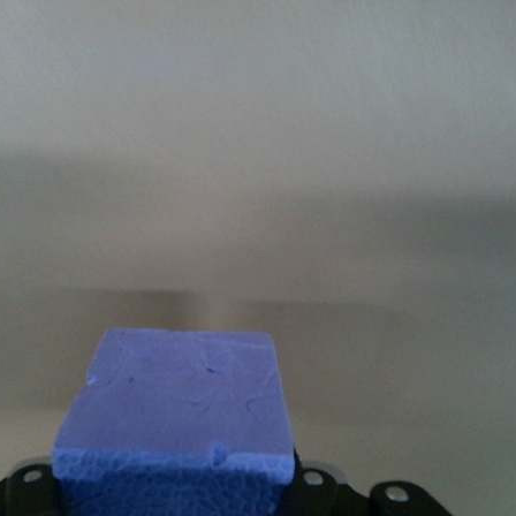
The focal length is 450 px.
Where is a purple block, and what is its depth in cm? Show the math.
Position in the image: (175, 448)
Endpoints: (57, 440), (291, 440)
Apparent size = 291 - 57 = 234 px
True size ~ 5.8 cm
Depth = focal length * true size / apparent size = 450 * 5.8 / 234 = 11.2 cm
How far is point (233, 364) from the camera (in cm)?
14.2
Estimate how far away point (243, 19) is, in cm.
18.8
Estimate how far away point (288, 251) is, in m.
0.224
